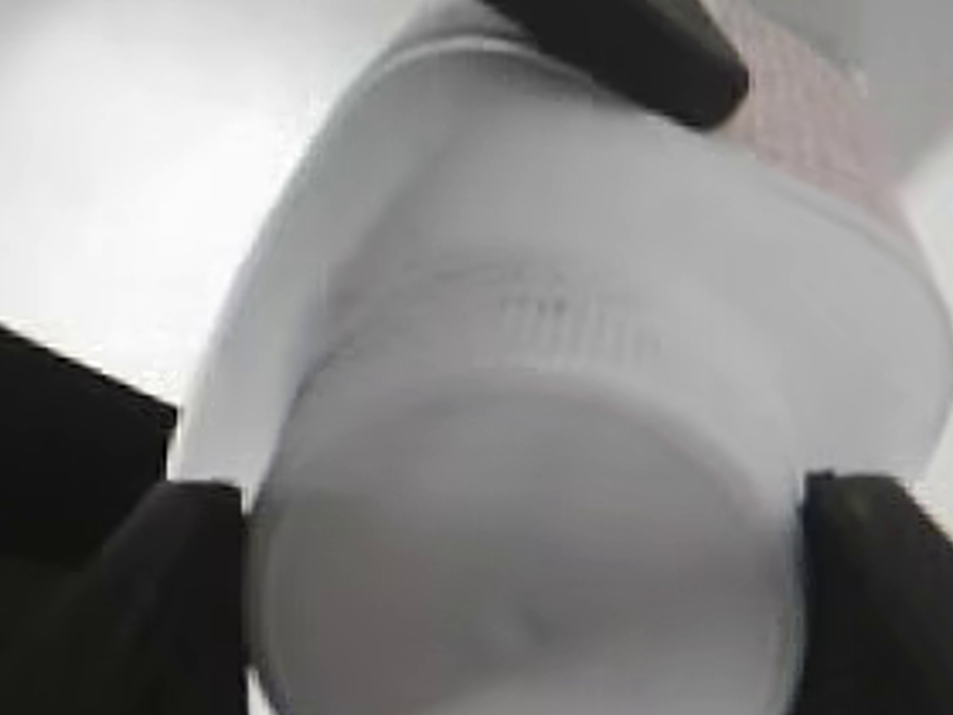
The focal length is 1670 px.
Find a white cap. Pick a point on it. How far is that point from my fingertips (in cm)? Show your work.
Where the fingertips would meet: at (530, 605), depth ≈ 12.1 cm
White cap: at (512, 692), depth ≈ 11.4 cm
Forward = object depth − fingertip depth = 11.4 − 12.1 = -0.7 cm
Right of the fingertips ≈ -0.1 cm
Down from the fingertips ≈ 0.4 cm
Total distance = √(forward² + right² + down²) = √((-0.7)² + (-0.1)² + 0.4²) = 0.8 cm
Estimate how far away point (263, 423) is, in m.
0.135
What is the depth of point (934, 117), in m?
0.219
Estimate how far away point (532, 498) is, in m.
0.109
